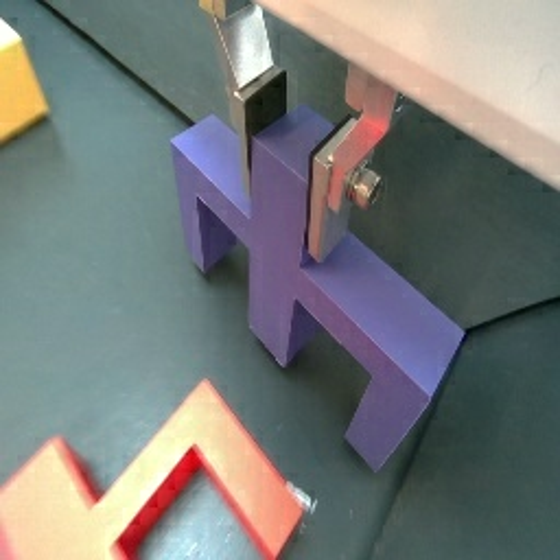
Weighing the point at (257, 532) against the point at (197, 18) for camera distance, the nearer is the point at (257, 532).
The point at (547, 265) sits 19.8 centimeters from the camera.
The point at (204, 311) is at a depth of 22.7 centimeters.
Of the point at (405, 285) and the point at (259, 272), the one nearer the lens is the point at (405, 285).
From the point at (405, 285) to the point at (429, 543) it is 9.0 centimeters.
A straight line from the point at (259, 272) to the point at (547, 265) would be 17.0 centimeters long.
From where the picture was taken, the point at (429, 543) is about 15.3 centimeters away.
